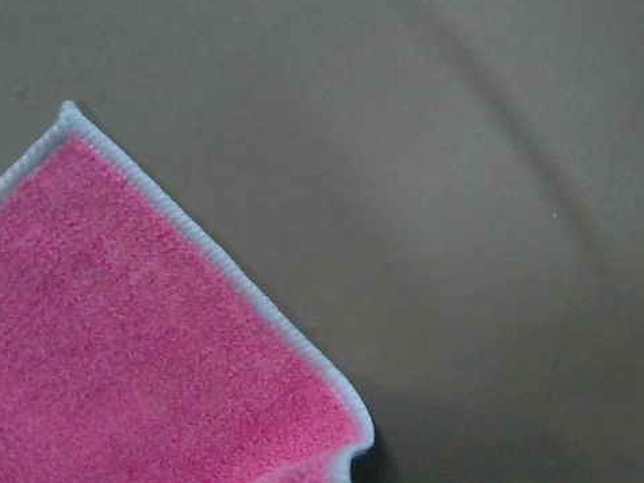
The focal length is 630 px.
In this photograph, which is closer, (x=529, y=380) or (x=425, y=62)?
(x=425, y=62)

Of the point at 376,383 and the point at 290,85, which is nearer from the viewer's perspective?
the point at 290,85

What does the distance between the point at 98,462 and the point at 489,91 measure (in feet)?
0.629

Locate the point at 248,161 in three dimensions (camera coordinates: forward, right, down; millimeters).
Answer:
(209, -25, -27)

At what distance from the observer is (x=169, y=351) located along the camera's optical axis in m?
0.222

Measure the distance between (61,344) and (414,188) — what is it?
13.7 cm

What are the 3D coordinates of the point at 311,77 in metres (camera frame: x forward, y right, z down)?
(0.203, -0.003, -0.054)

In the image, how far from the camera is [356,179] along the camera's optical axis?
0.688 ft

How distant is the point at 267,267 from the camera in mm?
217

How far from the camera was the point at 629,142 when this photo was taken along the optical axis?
20.5cm

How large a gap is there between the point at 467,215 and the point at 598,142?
4.7 centimetres

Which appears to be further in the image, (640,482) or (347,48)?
(640,482)

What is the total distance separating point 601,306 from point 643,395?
0.036m

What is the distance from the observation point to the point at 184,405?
0.743 ft

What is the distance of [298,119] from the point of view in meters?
0.206

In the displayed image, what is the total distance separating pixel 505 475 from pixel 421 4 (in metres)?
0.166

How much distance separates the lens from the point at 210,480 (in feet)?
0.764

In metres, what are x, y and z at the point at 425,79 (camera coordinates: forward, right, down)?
(0.202, 0.033, -0.052)

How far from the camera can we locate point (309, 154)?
0.208 metres

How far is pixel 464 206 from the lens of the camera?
8.30 inches
